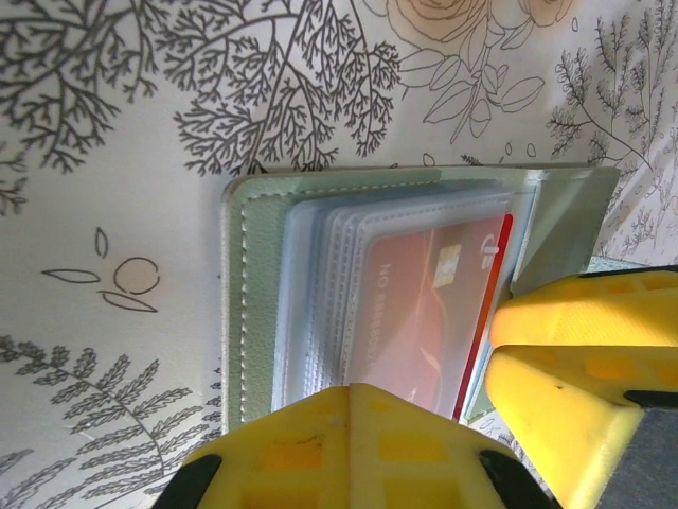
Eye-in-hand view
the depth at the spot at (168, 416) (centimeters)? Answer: 8.7 cm.
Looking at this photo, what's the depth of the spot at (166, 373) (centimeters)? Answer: 8.3 cm.
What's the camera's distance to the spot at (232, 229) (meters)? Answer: 0.078 m.
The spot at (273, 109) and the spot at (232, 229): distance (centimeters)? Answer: 2.3 cm.
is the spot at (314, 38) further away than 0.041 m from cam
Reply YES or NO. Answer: YES.
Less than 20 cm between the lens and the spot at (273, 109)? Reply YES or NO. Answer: YES.
